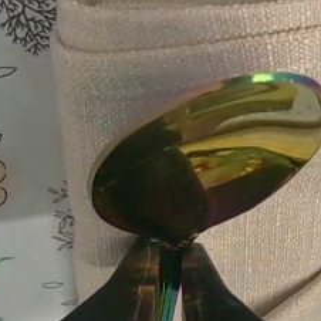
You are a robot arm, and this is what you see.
Q1. Range to the spoon at (211, 155)? In centimeters, please.
A1. ~11.1cm

Q2. Give me the depth of the point at (134, 93). In centimeters, please.
A2. ~11.0cm

Q3. How far apart, point to point, are the point at (305, 30) and the spoon at (211, 155)? In centimeters, please.
A3. ~3.0cm

